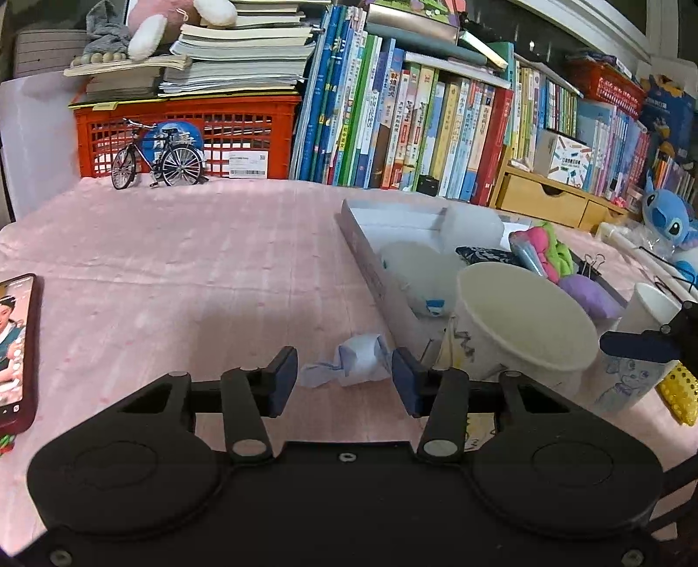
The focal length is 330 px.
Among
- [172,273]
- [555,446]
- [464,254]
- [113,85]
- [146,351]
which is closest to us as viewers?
[555,446]

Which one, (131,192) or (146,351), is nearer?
(146,351)

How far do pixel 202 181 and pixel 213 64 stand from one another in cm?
17.4

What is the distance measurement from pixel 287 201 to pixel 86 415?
0.335m

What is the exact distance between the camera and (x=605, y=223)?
22.00 inches

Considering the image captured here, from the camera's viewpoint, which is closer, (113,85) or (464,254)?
(464,254)

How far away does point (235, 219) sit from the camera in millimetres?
346

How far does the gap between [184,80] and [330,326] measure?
1.308ft

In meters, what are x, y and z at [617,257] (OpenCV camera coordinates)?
(0.548, -0.036, 0.493)

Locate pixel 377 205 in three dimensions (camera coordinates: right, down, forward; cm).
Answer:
(3.5, -7.9, 36.8)

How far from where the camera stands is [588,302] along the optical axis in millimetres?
264

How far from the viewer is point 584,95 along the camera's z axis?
0.532 meters

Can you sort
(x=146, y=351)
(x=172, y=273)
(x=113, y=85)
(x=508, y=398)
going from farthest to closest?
(x=113, y=85), (x=172, y=273), (x=146, y=351), (x=508, y=398)

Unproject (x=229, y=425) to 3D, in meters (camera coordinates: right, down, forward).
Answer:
(-0.027, 0.034, 0.065)

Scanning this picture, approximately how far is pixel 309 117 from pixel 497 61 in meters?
0.350

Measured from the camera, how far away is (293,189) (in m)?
0.440

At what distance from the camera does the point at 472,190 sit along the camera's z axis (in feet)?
1.898

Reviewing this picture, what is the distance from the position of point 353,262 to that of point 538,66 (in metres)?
0.576

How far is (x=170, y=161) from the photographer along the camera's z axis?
1.327 feet

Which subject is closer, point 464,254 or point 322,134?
point 464,254

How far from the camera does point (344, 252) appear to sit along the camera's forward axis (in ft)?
1.044

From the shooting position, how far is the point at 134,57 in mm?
284

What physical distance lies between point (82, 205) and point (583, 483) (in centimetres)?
52.0
